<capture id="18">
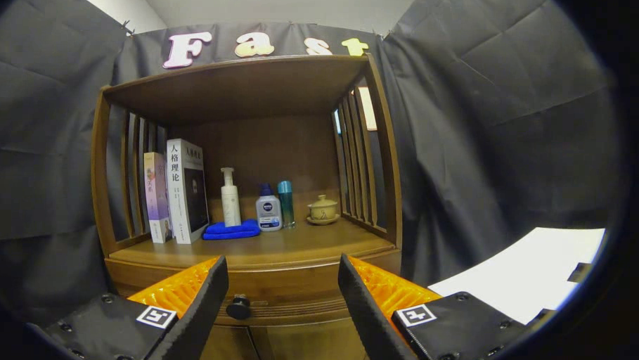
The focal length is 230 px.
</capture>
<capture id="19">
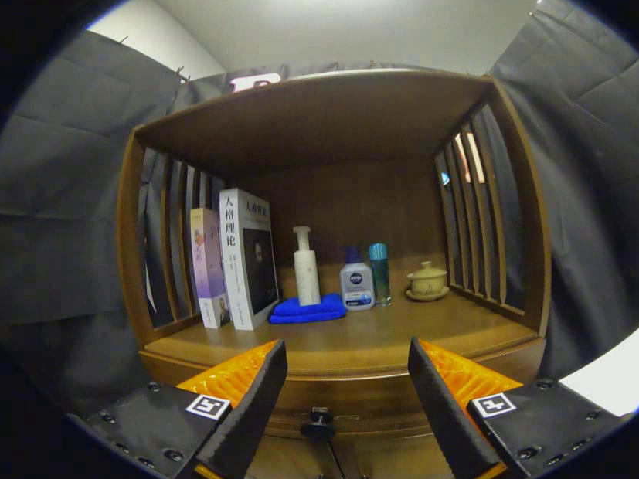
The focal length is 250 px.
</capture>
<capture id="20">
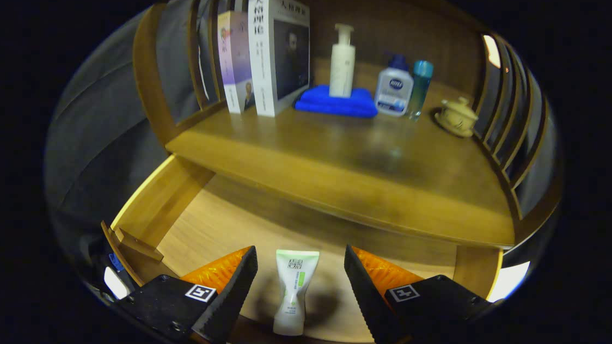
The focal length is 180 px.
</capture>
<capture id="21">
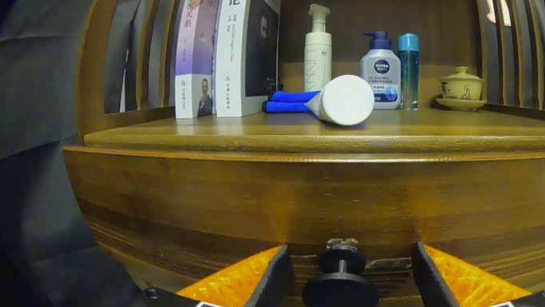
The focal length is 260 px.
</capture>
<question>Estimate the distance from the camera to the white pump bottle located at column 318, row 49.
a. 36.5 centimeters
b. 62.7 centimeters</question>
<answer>a</answer>
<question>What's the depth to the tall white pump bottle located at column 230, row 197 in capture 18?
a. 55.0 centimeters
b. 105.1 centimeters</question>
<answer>a</answer>
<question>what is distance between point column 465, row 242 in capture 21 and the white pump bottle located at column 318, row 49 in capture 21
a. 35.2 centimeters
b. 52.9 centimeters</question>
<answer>a</answer>
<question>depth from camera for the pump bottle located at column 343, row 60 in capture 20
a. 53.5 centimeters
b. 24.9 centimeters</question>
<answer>b</answer>
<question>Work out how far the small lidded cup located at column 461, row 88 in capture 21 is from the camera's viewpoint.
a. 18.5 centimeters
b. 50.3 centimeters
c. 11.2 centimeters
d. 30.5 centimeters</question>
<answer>d</answer>
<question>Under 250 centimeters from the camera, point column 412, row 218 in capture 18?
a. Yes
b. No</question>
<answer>a</answer>
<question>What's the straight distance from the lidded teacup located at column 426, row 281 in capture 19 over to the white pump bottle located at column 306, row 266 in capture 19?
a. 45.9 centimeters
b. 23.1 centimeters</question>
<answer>b</answer>
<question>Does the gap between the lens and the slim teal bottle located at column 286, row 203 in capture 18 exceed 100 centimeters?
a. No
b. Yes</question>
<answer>a</answer>
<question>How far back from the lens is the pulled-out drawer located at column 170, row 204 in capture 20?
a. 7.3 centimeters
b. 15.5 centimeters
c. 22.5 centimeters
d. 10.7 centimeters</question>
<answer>c</answer>
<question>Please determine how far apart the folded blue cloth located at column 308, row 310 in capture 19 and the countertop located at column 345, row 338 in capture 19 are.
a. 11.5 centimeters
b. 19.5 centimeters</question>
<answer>a</answer>
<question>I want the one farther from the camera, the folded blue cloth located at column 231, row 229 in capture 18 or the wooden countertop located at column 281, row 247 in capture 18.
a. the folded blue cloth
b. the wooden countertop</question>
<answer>a</answer>
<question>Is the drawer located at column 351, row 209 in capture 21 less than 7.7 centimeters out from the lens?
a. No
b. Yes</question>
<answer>a</answer>
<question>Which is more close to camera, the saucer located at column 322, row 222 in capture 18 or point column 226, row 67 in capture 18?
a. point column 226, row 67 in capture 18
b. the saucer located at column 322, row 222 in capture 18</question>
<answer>a</answer>
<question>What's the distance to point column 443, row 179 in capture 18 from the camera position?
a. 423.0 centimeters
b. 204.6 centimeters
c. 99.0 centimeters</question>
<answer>c</answer>
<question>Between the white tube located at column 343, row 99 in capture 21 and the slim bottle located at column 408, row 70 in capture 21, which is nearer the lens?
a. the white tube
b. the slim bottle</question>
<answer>a</answer>
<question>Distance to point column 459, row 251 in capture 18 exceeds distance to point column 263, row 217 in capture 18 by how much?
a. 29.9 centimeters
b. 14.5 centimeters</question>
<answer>a</answer>
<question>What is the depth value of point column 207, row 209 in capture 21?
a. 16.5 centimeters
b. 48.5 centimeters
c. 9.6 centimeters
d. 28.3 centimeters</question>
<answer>a</answer>
